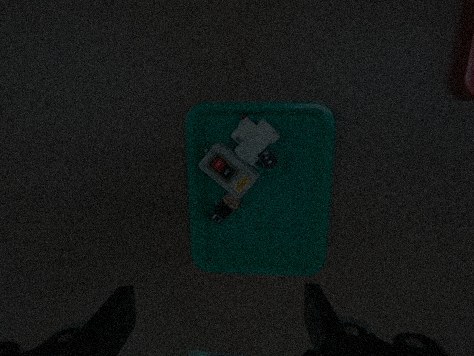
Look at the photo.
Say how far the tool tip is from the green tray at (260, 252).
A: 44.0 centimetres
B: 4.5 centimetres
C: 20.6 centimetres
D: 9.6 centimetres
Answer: A
